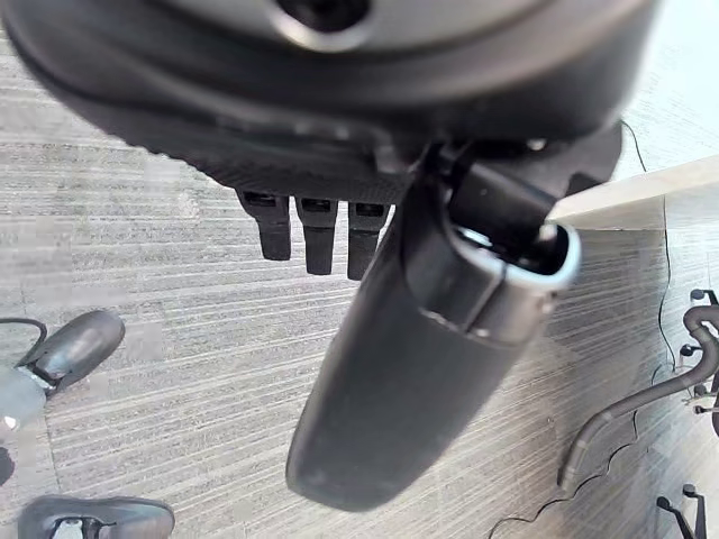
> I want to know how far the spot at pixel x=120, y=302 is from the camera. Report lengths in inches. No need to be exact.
18 in
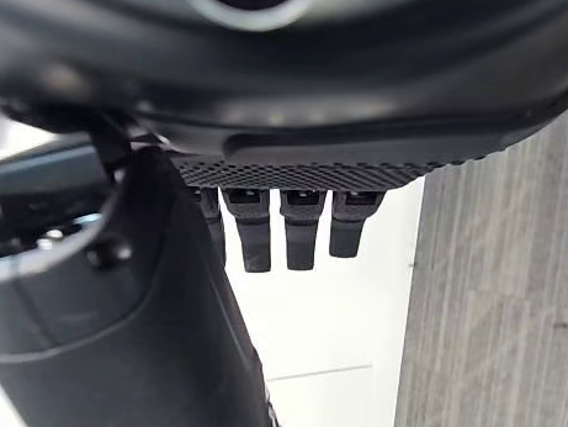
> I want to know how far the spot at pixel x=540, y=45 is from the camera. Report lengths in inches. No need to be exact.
2 in
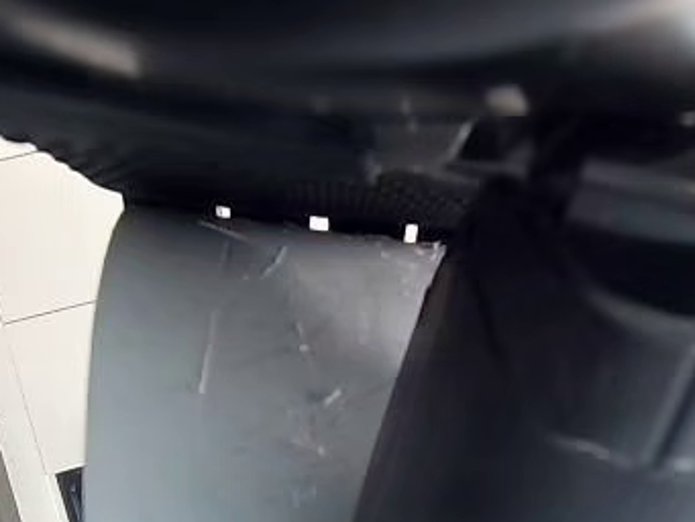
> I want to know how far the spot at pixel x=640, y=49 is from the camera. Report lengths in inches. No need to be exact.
2 in
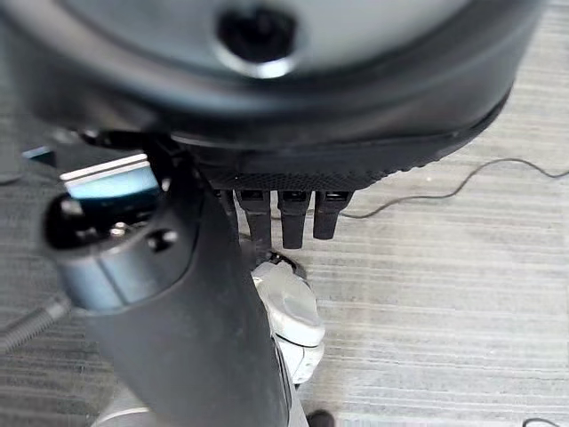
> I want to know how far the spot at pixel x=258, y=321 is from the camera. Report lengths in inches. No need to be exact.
3 in
